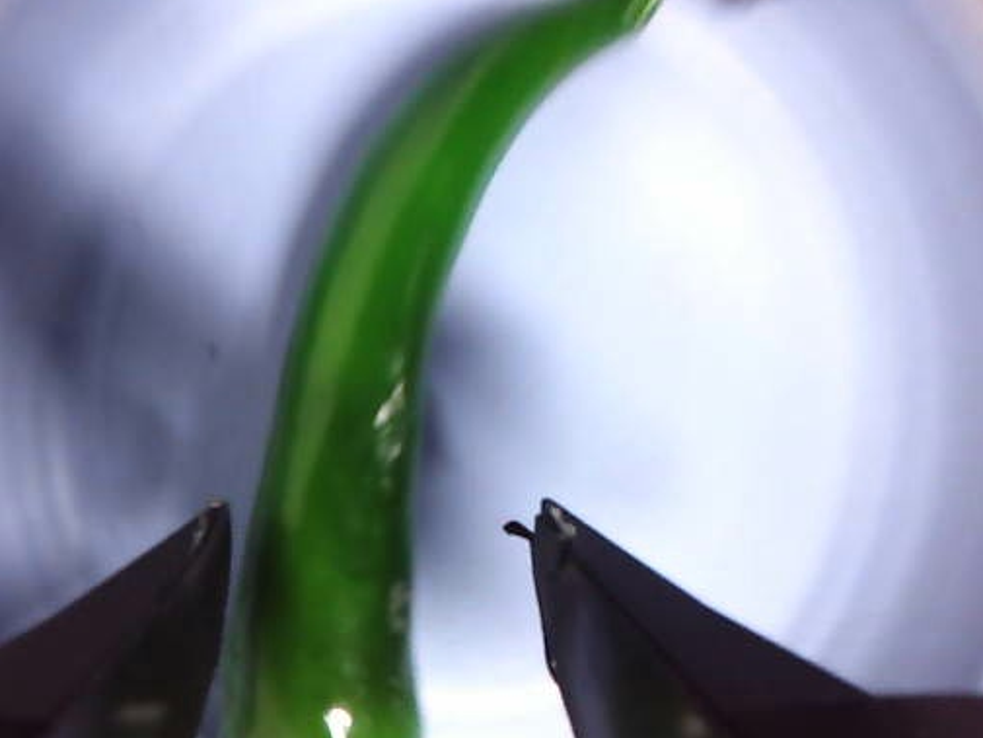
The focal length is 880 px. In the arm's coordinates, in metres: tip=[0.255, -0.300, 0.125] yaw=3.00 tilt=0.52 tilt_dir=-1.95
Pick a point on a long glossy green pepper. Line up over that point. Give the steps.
Long glossy green pepper: at (320, 727)
Spot straight below the gripper: (376, 529)
Offset right in the image ≈ -0.009 m
Offset up in the image ≈ -0.029 m
Image right, in the arm's axes = (cos(yaw), sin(yaw)) = (cos(3.00), sin(3.00)) = (-0.990, 0.141)
Image up, in the arm's axes = (-sin(yaw), cos(yaw)) = (-0.141, -0.990)
Move = offset right × image right + offset up × image up = -0.009 × (-0.990, 0.141) + (-0.029) × (-0.141, -0.990) = (0.013, 0.027) m
Target = tip + move = (0.255, -0.300) + (0.013, 0.027) = (0.268, -0.273) m
Length of the move = √(0.013² + 0.027²) = 0.030 m
Lined up before moving (within 0.02 m)? 0.030 ≥ 0.02, so no
